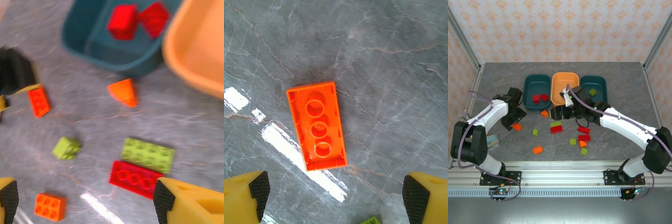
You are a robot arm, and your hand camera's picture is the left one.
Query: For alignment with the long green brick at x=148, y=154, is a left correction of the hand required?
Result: no
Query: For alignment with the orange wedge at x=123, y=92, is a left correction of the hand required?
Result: no
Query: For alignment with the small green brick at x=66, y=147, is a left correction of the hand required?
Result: yes
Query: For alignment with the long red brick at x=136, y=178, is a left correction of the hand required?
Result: no
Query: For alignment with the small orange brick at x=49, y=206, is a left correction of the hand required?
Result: yes
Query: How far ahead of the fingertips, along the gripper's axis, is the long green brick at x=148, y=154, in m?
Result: around 0.13 metres
